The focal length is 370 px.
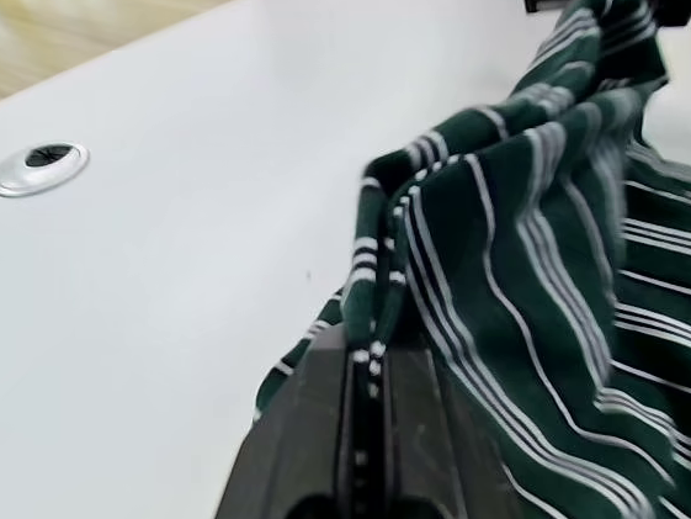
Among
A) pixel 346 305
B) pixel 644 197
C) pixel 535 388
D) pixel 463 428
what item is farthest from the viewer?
pixel 644 197

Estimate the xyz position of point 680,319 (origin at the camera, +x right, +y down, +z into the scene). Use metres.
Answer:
(0.127, 0.023, 0.136)

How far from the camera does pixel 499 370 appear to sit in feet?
0.37

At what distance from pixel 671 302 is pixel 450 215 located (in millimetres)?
112

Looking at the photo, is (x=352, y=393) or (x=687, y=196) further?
(x=687, y=196)

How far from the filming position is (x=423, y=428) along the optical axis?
0.192ft

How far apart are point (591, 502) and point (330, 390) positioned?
89 mm

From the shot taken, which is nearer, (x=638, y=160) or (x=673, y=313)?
(x=673, y=313)

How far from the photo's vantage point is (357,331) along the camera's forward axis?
75 millimetres

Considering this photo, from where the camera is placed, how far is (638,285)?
5.88 inches

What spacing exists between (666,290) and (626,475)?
0.273ft

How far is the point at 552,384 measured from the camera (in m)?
0.12

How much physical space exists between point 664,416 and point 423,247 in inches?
4.10

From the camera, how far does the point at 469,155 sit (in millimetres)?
102

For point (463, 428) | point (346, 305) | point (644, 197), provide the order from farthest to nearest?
point (644, 197)
point (346, 305)
point (463, 428)

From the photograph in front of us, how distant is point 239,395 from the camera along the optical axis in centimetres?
14.7

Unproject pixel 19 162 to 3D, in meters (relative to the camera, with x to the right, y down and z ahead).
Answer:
(-0.222, -0.065, 0.267)

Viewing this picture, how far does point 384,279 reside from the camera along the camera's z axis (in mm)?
84

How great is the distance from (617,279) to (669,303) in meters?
0.02

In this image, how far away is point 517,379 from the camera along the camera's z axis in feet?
0.37

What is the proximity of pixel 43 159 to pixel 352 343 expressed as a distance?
0.972ft

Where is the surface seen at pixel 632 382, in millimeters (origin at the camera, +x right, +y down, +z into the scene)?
(99, 43, 123)
